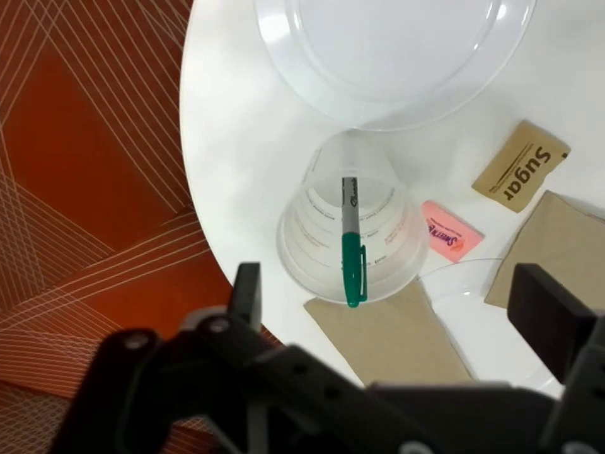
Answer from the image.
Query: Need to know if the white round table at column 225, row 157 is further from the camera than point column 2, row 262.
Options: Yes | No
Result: No
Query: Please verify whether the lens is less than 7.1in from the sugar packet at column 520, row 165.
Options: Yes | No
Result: No
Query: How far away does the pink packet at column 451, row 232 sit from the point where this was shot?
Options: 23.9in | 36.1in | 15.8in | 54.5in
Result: 15.8in
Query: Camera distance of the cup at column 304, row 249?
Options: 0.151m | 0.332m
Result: 0.332m
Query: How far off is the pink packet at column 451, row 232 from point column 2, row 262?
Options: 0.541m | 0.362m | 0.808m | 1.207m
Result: 0.808m
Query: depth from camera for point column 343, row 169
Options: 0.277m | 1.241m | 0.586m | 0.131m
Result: 0.277m
